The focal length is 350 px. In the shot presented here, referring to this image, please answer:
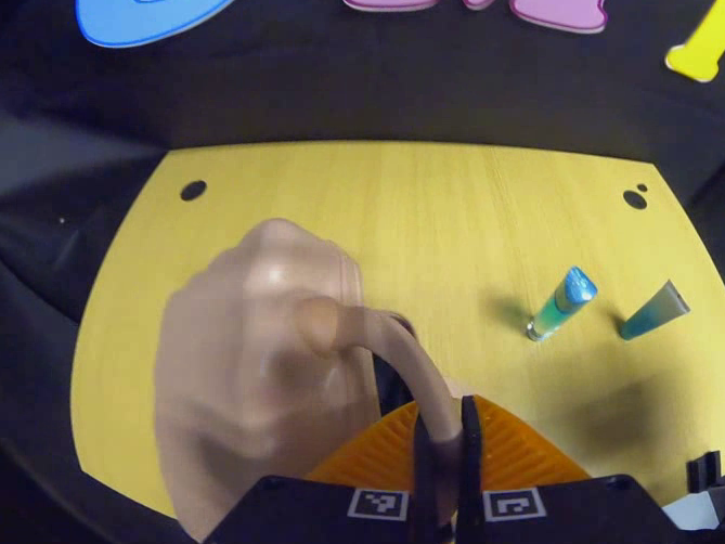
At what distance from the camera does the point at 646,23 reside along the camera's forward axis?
23.1 cm

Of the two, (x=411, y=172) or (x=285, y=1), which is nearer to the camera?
(x=285, y=1)

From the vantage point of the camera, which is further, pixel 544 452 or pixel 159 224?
pixel 159 224

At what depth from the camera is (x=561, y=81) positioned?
0.38 meters

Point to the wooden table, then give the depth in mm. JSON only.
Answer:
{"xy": [429, 206], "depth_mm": 516}

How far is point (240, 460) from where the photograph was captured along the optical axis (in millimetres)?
127

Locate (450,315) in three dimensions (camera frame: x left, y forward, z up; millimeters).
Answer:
(-107, 416, -63)

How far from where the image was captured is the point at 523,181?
534mm

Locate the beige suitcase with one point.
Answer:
(245, 359)

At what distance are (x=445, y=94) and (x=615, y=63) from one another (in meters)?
0.28

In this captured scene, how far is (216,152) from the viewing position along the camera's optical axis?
63.1 centimetres

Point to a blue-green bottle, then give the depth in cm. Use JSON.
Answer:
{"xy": [561, 303], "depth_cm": 29.2}

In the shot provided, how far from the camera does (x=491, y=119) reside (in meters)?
0.49

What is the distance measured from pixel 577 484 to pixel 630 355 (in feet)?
1.40

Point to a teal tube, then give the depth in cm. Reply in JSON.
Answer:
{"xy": [655, 311], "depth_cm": 29.9}

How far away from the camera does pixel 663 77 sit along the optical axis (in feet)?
1.02

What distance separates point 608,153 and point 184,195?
2.738 feet

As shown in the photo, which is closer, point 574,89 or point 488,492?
point 488,492

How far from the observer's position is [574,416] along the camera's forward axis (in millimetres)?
322

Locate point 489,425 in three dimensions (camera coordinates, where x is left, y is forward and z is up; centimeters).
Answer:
(-3.9, 10.2, -6.1)

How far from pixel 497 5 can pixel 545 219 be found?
377 mm
